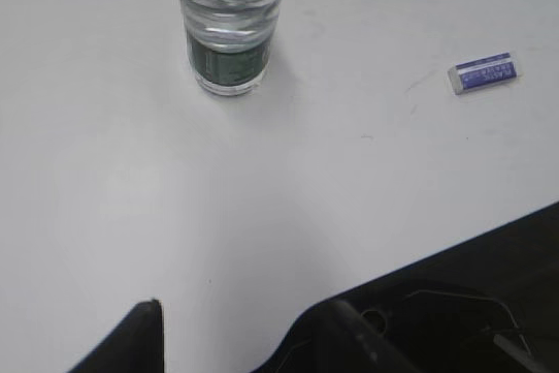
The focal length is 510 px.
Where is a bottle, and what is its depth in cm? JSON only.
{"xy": [230, 8], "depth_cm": 26.9}
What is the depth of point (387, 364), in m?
0.09
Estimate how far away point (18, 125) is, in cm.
37.7
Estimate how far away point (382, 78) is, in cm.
38.7
